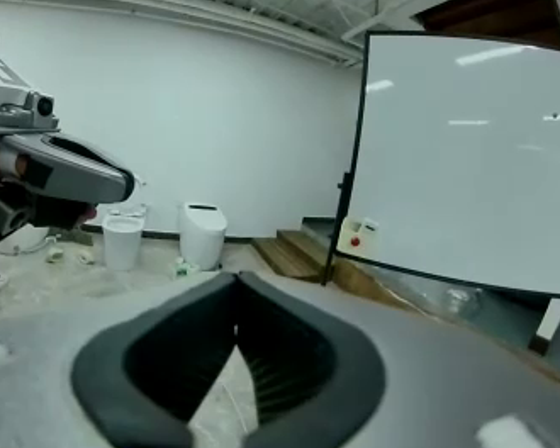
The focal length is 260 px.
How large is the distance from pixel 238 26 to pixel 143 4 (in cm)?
108.7

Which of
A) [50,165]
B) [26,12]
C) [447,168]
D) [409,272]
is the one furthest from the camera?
[26,12]

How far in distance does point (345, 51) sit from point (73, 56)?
314.0cm

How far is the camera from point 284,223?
11.212 feet

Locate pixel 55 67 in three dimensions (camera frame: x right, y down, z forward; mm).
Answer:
(-2338, -1486, 1685)

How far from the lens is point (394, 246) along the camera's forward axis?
965 millimetres

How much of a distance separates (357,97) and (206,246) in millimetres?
2879

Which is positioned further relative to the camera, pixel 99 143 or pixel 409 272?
pixel 99 143

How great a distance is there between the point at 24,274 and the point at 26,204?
2185mm

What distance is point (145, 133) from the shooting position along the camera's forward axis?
7.669 feet

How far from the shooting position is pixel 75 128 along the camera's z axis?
6.577ft

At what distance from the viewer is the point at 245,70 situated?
8.421 ft

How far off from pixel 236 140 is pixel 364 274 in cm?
191.8

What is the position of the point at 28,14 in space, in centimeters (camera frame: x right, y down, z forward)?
(-271.5, -206.1, 130.8)

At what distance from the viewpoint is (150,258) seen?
232.0 cm

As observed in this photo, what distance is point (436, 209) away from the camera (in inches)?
34.68

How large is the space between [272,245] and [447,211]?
2387 millimetres

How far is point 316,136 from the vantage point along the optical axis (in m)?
3.232

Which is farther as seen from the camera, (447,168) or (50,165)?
(447,168)

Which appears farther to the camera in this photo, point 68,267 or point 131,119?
point 131,119

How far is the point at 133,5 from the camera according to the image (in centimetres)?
176.6

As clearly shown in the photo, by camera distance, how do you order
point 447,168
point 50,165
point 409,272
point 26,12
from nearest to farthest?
point 50,165
point 447,168
point 409,272
point 26,12

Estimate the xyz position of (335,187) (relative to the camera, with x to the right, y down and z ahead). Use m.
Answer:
(0.779, -0.490, 3.601)
